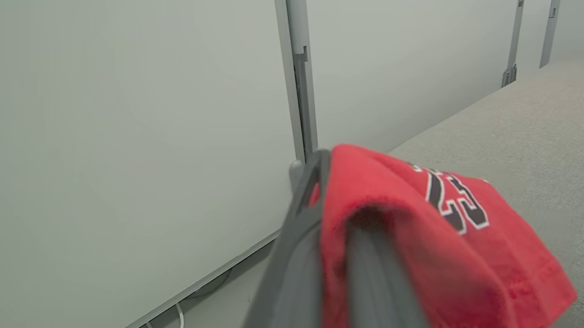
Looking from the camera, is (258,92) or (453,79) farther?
(453,79)

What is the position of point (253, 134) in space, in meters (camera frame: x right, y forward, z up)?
(-0.077, 0.755, 0.062)

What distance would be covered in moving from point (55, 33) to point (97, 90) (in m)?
0.092

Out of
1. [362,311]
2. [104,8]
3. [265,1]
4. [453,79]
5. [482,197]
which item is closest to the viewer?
[362,311]

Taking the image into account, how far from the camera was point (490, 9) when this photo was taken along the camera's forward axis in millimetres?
1095

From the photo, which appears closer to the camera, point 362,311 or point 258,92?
point 362,311

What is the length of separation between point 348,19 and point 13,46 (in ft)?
1.979

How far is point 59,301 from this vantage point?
63.7 cm

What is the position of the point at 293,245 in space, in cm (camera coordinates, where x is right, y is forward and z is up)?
(0.1, 7.4, -1.7)

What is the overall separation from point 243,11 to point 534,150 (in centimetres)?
56.0

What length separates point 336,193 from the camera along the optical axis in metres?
0.080

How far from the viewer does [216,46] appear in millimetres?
639

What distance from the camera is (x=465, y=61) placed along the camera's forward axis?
3.678 feet

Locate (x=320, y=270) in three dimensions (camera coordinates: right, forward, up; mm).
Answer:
(6, 72, -21)

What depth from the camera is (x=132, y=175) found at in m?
0.635

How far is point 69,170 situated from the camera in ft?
1.887

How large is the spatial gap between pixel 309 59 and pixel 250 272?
1.740ft

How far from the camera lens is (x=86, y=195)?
60.3 cm

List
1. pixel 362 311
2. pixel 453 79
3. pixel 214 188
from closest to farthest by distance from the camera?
pixel 362 311 < pixel 214 188 < pixel 453 79

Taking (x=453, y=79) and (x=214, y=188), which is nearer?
(x=214, y=188)

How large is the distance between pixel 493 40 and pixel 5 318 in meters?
1.484

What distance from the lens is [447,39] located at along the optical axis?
1022 millimetres

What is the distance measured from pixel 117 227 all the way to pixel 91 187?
89mm
